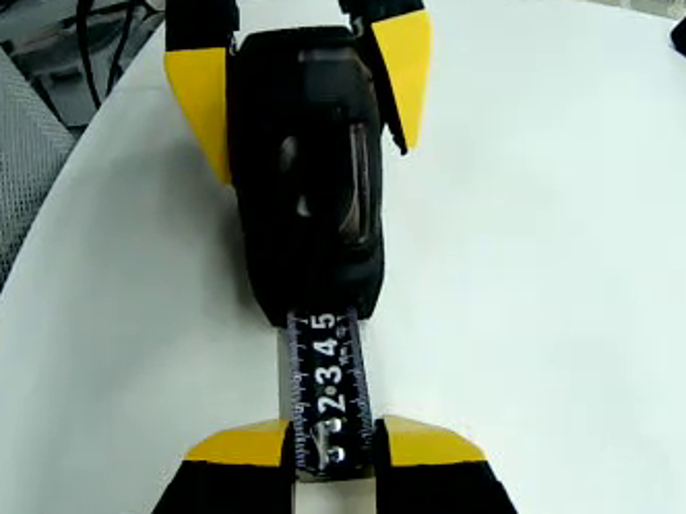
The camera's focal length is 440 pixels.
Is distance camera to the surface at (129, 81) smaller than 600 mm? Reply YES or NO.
YES

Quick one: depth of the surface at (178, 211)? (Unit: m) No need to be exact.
about 0.19 m

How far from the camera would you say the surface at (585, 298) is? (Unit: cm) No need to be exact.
about 16 cm

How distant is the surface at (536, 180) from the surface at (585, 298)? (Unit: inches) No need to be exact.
about 3 in

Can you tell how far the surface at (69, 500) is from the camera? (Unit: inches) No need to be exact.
about 4 in

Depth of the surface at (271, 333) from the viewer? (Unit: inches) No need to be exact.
about 6 in

